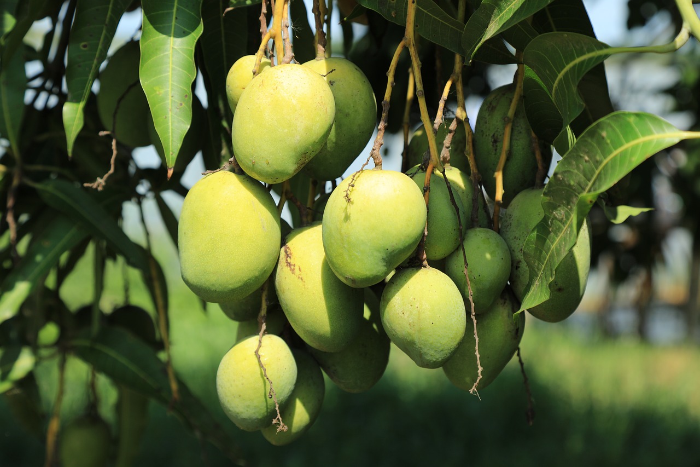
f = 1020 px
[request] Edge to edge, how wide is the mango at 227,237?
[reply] 7.6 centimeters
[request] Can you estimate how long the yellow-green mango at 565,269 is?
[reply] 9.8 centimeters
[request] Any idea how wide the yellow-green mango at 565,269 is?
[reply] 6.7 centimeters
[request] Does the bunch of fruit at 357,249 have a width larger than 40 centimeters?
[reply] Nope
